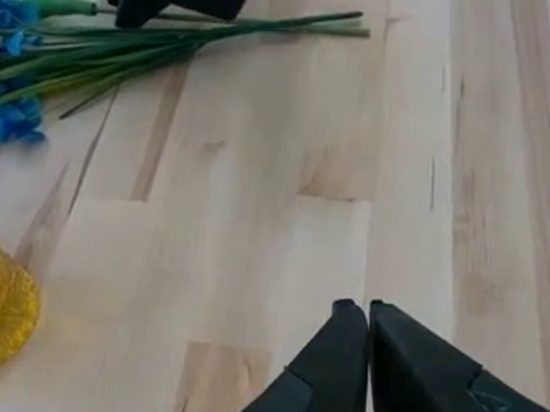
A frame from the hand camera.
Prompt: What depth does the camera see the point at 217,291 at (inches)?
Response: 11.2 in

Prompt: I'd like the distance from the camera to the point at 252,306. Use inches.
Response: 11.0 in

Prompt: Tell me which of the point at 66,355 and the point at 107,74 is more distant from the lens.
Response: the point at 107,74

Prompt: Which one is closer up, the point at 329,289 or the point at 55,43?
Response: the point at 329,289

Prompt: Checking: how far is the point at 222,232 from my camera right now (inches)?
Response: 12.0 in

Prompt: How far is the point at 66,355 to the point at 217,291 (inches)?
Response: 3.2 in

